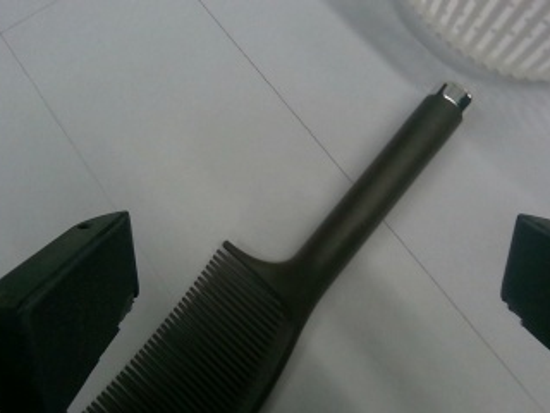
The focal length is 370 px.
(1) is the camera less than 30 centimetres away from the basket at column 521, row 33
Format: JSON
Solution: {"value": true}
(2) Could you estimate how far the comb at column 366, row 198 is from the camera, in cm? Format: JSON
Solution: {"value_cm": 14.8}
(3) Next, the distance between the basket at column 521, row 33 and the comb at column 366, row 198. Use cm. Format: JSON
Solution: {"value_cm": 9.0}
